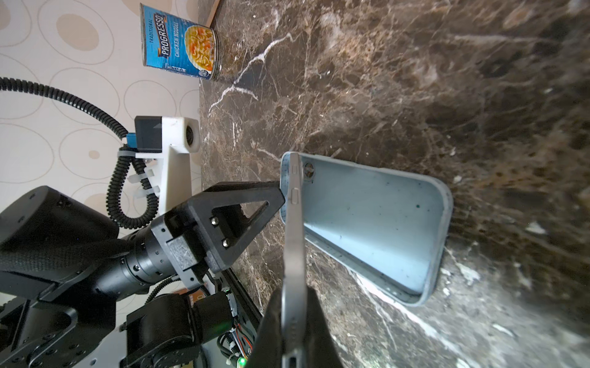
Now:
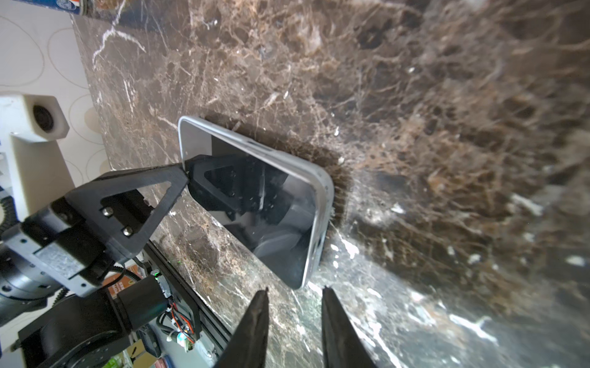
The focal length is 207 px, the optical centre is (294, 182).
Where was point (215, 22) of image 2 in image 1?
[327, 72]
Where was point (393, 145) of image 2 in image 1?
[526, 161]
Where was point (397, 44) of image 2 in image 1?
[529, 70]
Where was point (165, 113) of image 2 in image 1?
[265, 146]
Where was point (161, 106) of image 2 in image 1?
[263, 140]
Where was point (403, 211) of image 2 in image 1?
[544, 231]
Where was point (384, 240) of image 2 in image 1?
[518, 265]
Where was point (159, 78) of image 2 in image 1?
[266, 118]
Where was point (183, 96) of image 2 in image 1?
[286, 130]
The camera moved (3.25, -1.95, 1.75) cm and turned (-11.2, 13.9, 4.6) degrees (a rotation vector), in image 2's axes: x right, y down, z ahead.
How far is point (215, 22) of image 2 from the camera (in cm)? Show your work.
Match in image 1: (327, 72)
Lens distortion: small, but non-square pixels can throw off triangulation
Depth by eye ≈ 13.7 cm
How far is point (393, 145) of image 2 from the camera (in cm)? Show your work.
Match in image 1: (526, 161)
Lens distortion: small
Corrected for the turn = (526, 161) rotated by (11.2, -13.9, -4.6) degrees = (439, 113)
Shift in x = 439 - 393 = 46 px
Pixels from centre = 439 - 294 = 145 px
Depth = (focal length × move right - pixels from centre × move ahead) / shift = (207 × 3.25 - 145 × 1.75) / 46 = (672.75 - 253.75) / 46 = 419 / 46 = 9.1 cm
